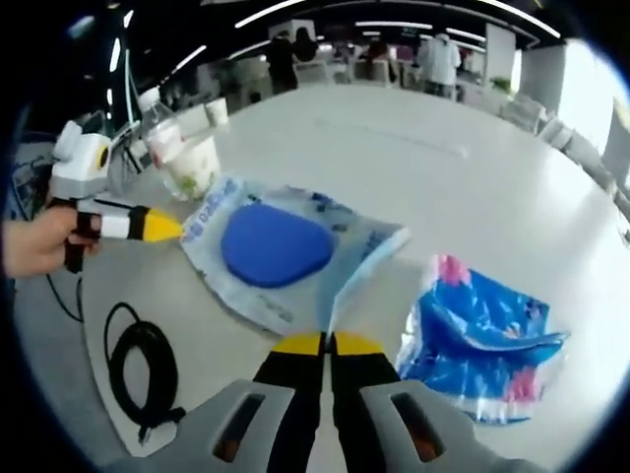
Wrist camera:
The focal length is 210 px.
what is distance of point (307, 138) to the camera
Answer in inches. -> Roughly 13.4 inches from the viewpoint.
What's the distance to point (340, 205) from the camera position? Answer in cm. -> Approximately 18.9 centimetres.
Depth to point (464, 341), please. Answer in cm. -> 8.9 centimetres.
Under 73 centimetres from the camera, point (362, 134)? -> Yes
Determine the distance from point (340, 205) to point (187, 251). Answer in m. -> roughly 0.157 metres
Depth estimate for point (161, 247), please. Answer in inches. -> I'd estimate 7.9 inches.
